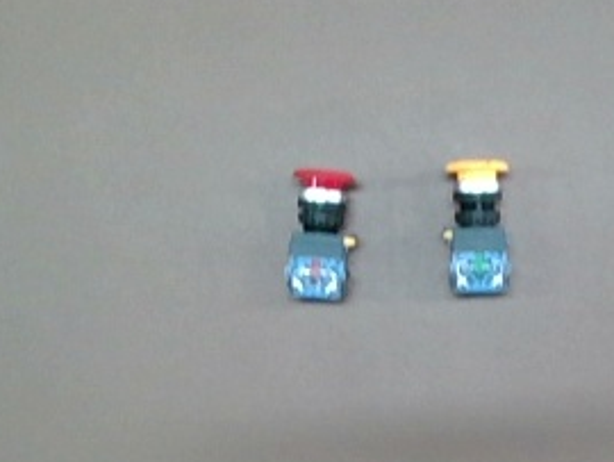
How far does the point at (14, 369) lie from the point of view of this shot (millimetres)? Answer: 591 mm
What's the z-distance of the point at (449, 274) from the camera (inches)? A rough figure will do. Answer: 22 in
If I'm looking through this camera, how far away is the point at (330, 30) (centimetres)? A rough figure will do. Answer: 57 cm
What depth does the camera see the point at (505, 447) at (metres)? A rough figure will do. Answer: 0.54 m
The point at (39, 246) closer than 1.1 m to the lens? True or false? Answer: true
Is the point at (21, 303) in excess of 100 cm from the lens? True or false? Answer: false
